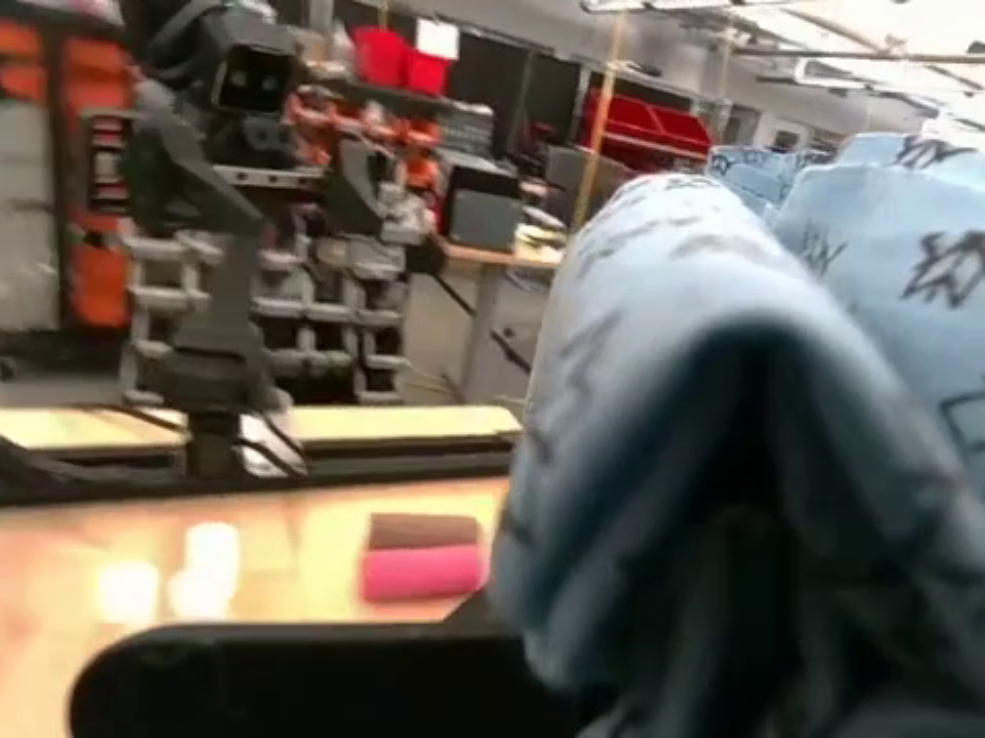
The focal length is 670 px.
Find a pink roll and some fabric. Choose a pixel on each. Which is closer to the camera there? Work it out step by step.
Pink roll: pixel (403, 572), depth: about 56.5 cm
Fabric: pixel (786, 603), depth: about 6.0 cm
Compare the depths: 6.0 < 56.5
Answer: fabric
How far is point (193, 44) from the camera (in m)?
0.41
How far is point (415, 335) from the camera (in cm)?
340.3
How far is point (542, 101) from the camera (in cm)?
513.9
